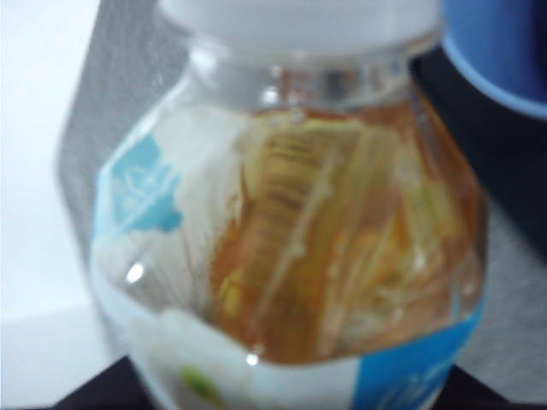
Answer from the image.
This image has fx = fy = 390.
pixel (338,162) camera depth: 20.5 cm
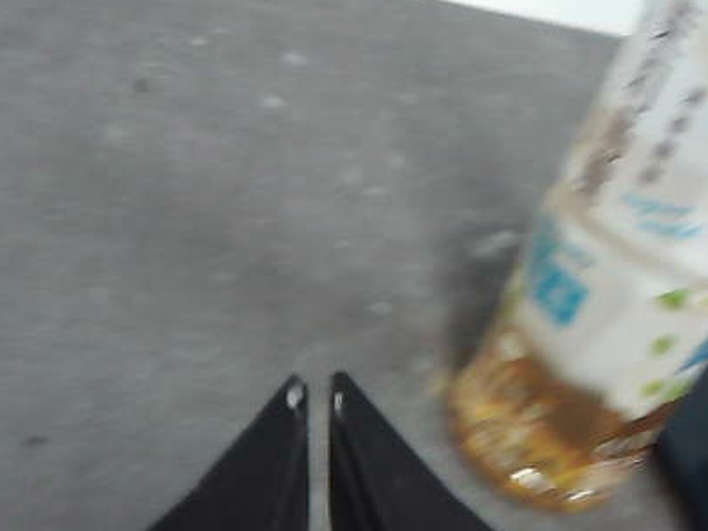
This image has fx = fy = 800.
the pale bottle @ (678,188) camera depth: 20.5 cm
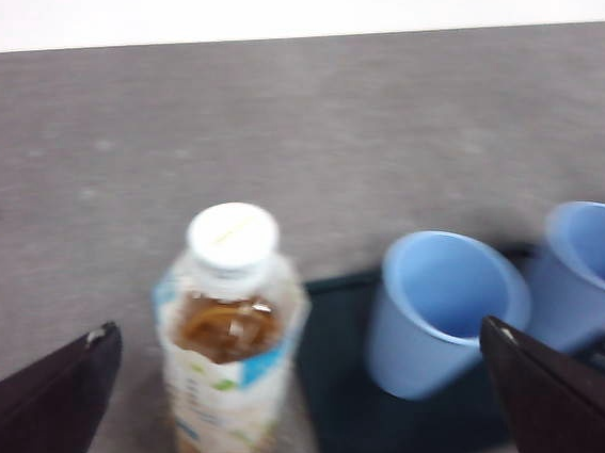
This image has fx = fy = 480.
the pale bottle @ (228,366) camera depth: 19.5 cm
